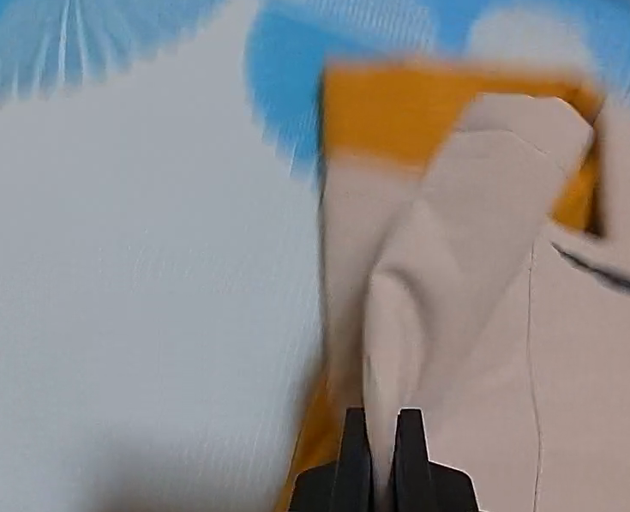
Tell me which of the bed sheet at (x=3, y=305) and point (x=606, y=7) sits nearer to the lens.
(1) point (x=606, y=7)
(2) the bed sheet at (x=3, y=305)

2

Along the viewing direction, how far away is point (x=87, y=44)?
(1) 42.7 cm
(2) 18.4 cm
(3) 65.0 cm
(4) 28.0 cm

4

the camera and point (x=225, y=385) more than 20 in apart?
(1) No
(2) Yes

1

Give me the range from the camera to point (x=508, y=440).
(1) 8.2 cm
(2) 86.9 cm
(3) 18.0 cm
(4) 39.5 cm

3

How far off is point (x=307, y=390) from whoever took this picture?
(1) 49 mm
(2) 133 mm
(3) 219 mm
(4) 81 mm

3

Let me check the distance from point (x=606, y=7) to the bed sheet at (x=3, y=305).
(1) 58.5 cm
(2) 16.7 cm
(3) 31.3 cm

1

